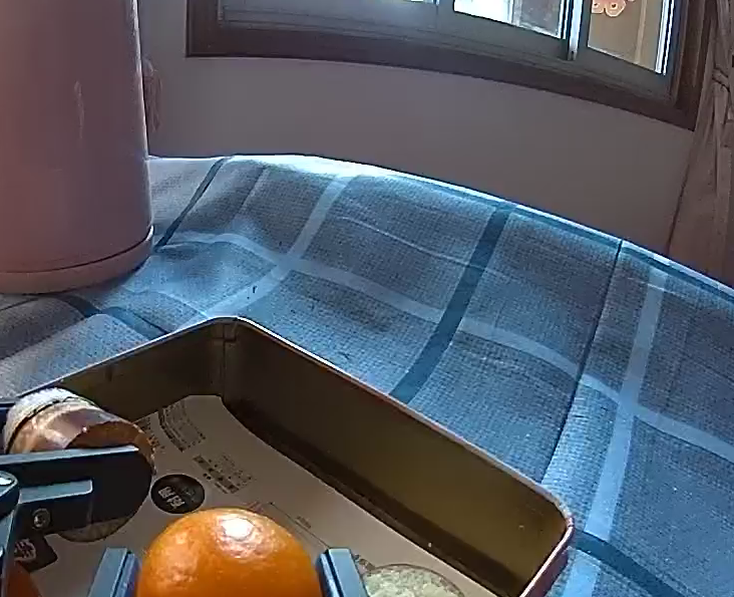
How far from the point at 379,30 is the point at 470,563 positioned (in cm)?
127.2

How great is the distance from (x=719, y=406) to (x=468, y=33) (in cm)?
133.4

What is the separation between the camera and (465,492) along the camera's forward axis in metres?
0.182

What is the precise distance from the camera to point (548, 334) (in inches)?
12.41

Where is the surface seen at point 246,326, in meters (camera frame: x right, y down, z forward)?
(-0.045, 0.010, 0.225)

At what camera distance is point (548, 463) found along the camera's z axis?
251mm

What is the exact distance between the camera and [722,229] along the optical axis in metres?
2.047

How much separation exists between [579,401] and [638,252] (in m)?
0.123

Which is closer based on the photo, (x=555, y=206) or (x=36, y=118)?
(x=36, y=118)

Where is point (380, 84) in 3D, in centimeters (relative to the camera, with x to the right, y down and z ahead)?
(4.6, -46.1, 128.1)

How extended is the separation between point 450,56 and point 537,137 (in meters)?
0.389

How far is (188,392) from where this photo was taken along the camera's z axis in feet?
0.754

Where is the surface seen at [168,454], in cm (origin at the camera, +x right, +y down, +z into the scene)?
(-7.3, 5.7, 21.4)

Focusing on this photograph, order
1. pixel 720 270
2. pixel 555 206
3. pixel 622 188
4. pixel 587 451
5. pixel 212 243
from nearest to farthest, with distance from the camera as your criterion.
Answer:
pixel 587 451
pixel 212 243
pixel 555 206
pixel 622 188
pixel 720 270

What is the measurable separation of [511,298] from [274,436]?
162mm

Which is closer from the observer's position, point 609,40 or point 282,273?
point 282,273

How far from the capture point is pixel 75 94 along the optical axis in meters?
0.309

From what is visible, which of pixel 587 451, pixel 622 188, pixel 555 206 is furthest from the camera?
pixel 622 188

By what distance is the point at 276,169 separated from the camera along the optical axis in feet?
1.372

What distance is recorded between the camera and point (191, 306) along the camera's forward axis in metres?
0.315

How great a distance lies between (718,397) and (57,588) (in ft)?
1.032

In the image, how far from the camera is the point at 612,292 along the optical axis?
0.334 metres

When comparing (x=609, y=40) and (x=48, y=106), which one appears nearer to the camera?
(x=48, y=106)
